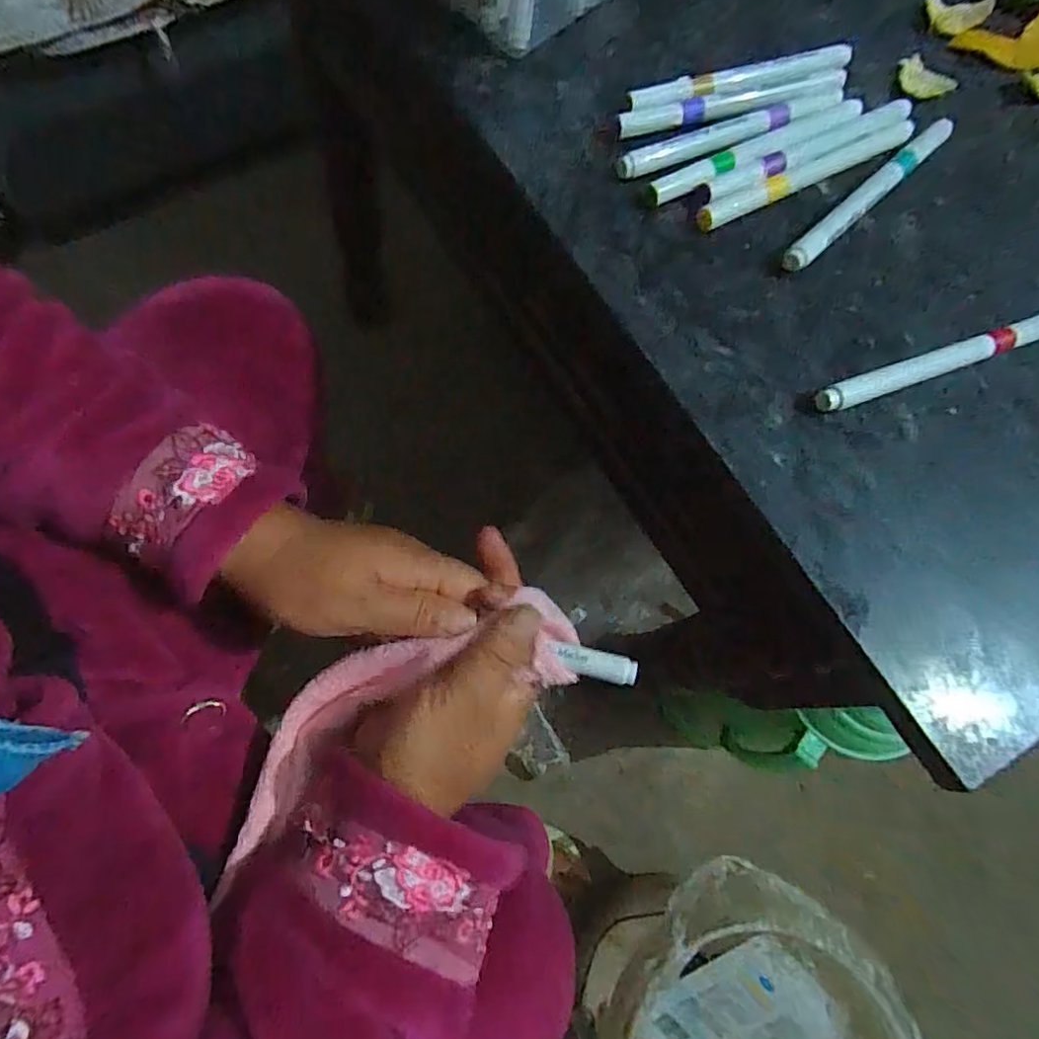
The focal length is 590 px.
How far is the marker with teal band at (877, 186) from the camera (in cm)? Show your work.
Opposite edges: (782, 271), (952, 122)
Physical size: about 11.8 cm
Size in pixels = sqrt((952 - 782)^2 + (271 - 122)^2) = 226 px
Distance = focal length * physical size / size in pixels = 590 * 11.8 / 226 = 30.8 cm
